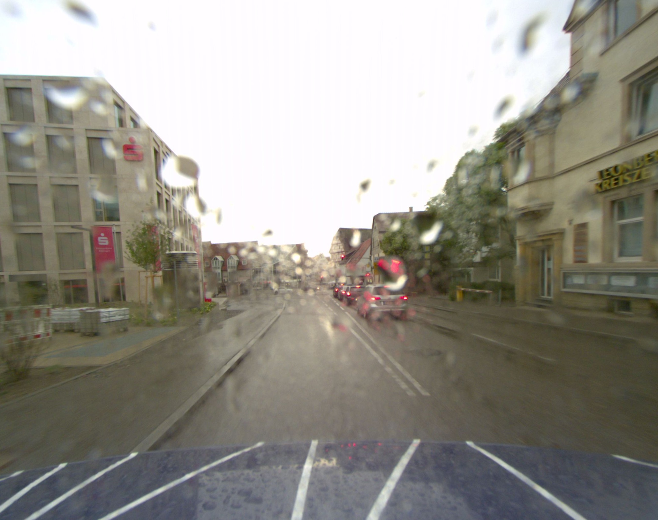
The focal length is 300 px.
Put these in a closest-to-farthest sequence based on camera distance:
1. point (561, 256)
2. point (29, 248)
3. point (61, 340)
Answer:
point (61, 340) < point (561, 256) < point (29, 248)

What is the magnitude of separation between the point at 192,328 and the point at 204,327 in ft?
1.83

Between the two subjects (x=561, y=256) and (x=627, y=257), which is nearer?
(x=627, y=257)

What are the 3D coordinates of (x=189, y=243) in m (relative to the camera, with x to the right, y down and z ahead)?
(-17.98, -1.94, 38.19)

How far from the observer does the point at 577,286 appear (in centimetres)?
1118

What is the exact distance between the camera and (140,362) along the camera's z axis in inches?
249

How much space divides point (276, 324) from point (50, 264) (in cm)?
2211

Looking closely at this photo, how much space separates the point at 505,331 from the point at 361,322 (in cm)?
502

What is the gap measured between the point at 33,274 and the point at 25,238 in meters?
2.86

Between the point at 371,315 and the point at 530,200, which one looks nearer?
the point at 371,315

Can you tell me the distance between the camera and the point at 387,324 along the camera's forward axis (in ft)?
37.0

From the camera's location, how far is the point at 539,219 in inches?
520

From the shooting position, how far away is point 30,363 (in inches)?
177

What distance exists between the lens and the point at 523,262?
14.0m

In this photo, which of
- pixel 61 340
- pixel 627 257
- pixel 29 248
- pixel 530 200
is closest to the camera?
pixel 61 340

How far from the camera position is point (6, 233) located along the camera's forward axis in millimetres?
22121

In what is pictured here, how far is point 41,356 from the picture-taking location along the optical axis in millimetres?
4866

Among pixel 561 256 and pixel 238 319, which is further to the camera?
pixel 238 319

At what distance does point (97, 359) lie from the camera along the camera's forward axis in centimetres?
664

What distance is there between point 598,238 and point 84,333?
1693cm

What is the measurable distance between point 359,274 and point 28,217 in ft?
195

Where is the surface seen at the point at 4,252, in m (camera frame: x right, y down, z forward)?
(-24.80, -0.51, 21.99)

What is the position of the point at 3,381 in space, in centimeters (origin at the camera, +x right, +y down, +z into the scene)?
(-520, 194, 439)
